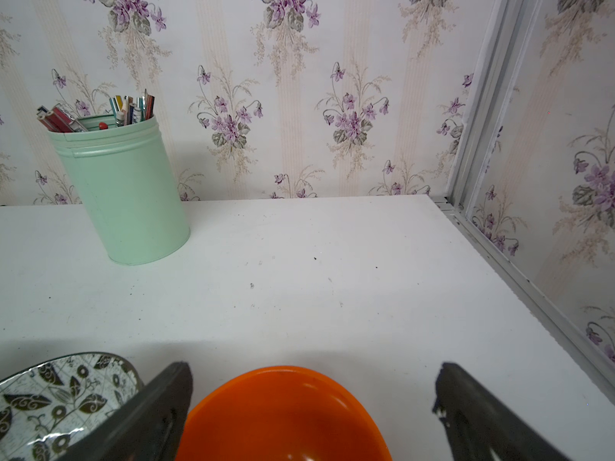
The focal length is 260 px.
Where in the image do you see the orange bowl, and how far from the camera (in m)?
(285,419), 0.158 m

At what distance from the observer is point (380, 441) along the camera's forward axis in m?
0.12

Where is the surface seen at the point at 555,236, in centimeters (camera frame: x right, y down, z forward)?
(33.6, 0.7, 35.0)

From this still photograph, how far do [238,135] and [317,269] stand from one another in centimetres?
28.4

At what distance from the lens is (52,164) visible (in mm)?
481

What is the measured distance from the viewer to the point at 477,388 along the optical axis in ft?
0.25

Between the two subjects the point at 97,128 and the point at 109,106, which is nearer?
the point at 97,128

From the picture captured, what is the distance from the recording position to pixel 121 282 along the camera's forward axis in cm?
31.0

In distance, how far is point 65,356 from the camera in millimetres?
162

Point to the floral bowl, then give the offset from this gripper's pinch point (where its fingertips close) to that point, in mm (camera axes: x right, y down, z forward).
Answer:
(33,399), offset (-167, 45, 62)

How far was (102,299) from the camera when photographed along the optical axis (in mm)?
288

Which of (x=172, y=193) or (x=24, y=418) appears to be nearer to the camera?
(x=24, y=418)

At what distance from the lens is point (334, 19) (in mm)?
389

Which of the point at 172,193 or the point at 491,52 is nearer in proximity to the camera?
the point at 172,193

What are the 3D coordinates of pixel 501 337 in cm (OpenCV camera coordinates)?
(18.3, 9.4, 24.4)

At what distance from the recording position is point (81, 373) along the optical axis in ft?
0.54

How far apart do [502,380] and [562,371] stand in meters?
0.06

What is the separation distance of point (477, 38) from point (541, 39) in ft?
0.27

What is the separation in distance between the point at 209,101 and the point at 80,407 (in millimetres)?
413
